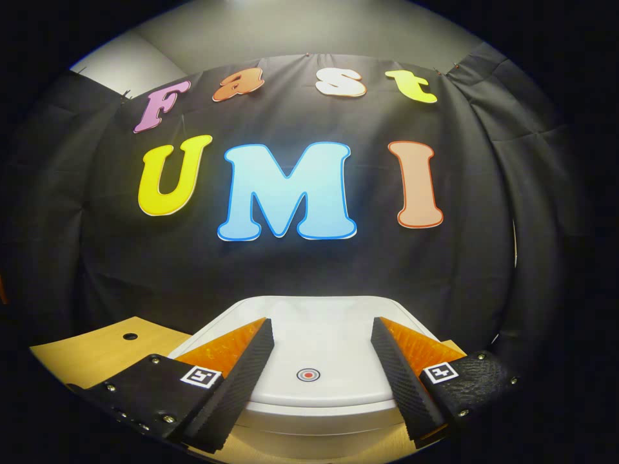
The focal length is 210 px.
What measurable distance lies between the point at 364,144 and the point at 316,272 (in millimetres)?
422

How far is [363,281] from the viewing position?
0.500 m

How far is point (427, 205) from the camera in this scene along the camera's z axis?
0.511 meters

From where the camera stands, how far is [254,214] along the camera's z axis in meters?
0.506

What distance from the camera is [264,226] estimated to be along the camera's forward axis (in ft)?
1.656

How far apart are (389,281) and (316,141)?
479 millimetres

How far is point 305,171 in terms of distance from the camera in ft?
1.672

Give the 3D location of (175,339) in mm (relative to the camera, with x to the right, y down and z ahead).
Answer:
(-423, 369, 450)

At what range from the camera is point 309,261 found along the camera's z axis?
19.79 inches

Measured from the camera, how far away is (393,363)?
0.298 ft

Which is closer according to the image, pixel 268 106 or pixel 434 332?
pixel 434 332

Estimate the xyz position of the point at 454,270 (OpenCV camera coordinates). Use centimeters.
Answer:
(43.6, 13.2, 49.6)

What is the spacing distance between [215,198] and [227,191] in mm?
42

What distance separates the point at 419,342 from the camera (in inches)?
3.91

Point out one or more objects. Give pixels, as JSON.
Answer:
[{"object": "wooden table", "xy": [102, 351]}, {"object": "bin", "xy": [314, 361]}]

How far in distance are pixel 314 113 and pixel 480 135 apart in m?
0.648
